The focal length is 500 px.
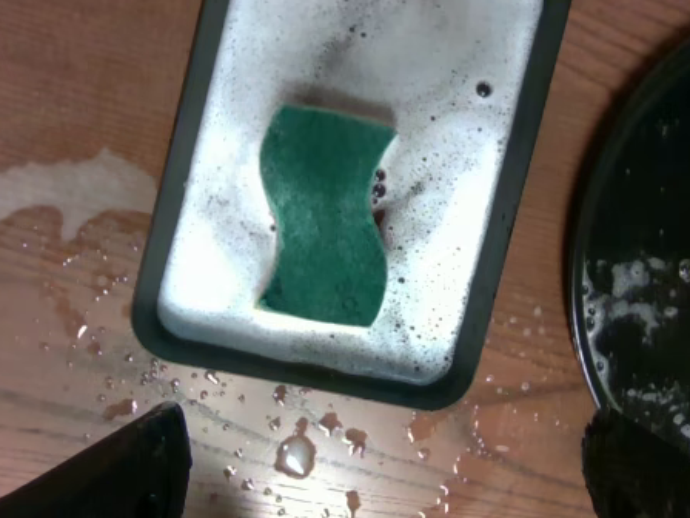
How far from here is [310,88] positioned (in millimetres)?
284

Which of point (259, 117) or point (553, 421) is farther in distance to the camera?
point (553, 421)

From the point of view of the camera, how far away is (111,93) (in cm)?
29.0

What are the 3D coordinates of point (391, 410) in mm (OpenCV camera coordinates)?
(30, 97, 318)

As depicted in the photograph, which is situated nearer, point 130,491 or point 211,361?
point 130,491

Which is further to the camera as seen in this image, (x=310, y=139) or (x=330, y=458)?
(x=330, y=458)

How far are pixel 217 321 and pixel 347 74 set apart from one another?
158 mm

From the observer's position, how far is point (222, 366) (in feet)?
0.912

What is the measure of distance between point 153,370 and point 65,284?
6.9cm

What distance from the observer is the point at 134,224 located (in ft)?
0.974

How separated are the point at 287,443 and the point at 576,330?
0.196 m

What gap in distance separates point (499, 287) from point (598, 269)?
0.216ft

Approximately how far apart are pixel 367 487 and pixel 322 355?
98 millimetres

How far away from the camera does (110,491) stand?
73mm

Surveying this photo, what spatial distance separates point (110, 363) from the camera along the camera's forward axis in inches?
11.92

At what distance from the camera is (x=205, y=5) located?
0.865 ft

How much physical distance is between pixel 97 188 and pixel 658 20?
36.2 centimetres

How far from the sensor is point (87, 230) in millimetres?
295

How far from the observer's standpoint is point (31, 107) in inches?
11.32

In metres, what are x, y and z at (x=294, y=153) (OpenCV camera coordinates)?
(-0.026, -0.057, 0.273)

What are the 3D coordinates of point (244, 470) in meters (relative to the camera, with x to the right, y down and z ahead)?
(-0.062, 0.131, 0.315)

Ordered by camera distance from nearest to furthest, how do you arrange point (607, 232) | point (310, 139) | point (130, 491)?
point (130, 491) < point (310, 139) < point (607, 232)

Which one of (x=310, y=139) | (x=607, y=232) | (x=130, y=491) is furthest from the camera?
(x=607, y=232)
